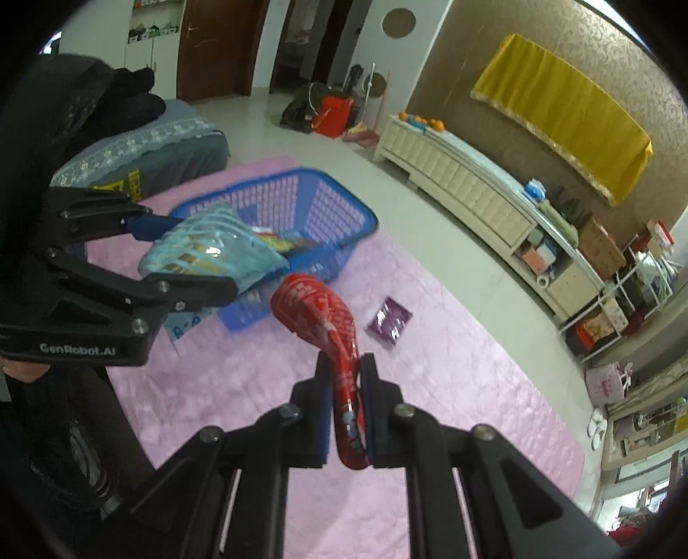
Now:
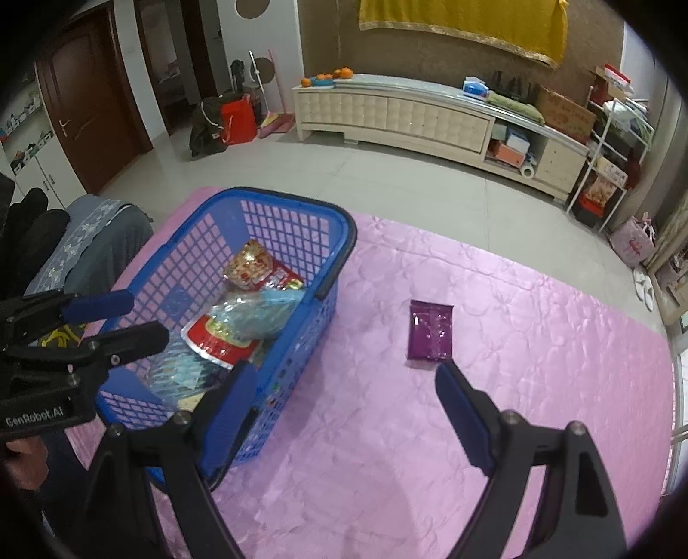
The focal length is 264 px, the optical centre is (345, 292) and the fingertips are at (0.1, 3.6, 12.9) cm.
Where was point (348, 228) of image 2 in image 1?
[373, 227]
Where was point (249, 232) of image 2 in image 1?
[313, 201]
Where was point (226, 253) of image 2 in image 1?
[292, 206]
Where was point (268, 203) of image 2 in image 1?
[336, 192]
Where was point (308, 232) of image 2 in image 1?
[350, 219]
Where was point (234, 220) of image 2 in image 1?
[308, 189]
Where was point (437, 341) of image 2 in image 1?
[392, 327]
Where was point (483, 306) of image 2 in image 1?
[433, 327]
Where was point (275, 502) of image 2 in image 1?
[232, 366]
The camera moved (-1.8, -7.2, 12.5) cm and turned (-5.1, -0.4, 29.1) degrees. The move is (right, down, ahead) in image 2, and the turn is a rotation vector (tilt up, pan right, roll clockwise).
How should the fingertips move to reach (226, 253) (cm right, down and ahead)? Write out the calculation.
Same point in image 1: (292, 206)
Lens distortion: small
Without the rotation = (292, 206) rotated by (5.1, 0.4, -29.1) degrees = (250, 218)
Parallax in y = 218 - 253 = -35 px
Pixels from centre = 218 - 292 = -74 px
Depth = (focal length × move down - pixels from centre × move ahead) / parallax = (264 × (-7.2) - (-74) × 12.5) / (-35) = (-1900.8 - (-925)) / (-35) = -975.8 / (-35) = 27.9 cm
Right of the camera ≈ -13.6 cm
Down from the camera ≈ -4.5 cm
Offset = (right, down, depth) - fingertips = (-13.6, -4.5, 27.9) - (0.1, 3.6, 12.9) = (-13.7, -8.1, 15.0) cm
Between the fingers? no
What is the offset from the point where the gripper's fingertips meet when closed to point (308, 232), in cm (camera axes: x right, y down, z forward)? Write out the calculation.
Same point in image 1: (350, 219)
Lens distortion: small
Without the rotation = (350, 219) rotated by (5.1, 0.4, -29.1) degrees = (309, 201)
Parallax in y = 201 - 232 = -31 px
Pixels from centre = 201 - 292 = -91 px
Depth = (focal length × move down - pixels from centre × move ahead) / parallax = (264 × (-7.2) - (-91) × 12.5) / (-31) = (-1900.8 - (-1137.5)) / (-31) = -763.3 / (-31) = 24.6 cm
Right of the camera = (x - centre x) × depth / focal length = (308 - 345) × 24.6 / 264 = -3.4 cm
Down from the camera = (y - centre y) × depth / focal length = (232 - 292) × 24.6 / 264 = -5.6 cm
Offset = (right, down, depth) - fingertips = (-3.4, -5.6, 24.6) - (0.1, 3.6, 12.9) = (-3.5, -9.2, 11.7) cm
Between the fingers? no
